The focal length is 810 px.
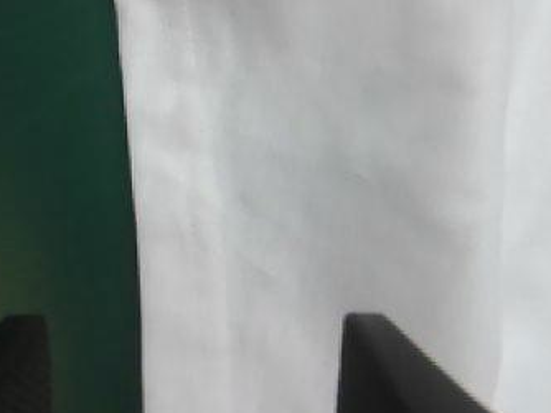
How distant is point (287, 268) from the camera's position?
0.717 ft

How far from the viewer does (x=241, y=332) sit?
21.9 centimetres

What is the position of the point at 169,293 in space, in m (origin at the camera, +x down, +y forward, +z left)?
(0.023, 0.218, 0.028)

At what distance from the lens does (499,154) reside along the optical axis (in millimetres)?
215

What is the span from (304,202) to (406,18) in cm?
5.4

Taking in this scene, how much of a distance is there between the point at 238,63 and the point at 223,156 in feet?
0.082

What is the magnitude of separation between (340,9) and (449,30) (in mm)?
28

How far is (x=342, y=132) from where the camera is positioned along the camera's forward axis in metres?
0.216

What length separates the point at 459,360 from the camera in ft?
0.720

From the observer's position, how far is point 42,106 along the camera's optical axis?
21.6 centimetres

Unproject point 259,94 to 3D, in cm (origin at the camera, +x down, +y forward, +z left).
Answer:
(-3.0, 21.6, 0.4)

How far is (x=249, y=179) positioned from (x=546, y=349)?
0.291 feet

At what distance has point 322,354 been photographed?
220mm

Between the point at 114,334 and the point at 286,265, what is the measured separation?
0.164ft

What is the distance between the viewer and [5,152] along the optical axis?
8.50 inches

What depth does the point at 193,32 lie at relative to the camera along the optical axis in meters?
0.214

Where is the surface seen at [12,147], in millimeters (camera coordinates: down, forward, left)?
(-16, 216, 71)
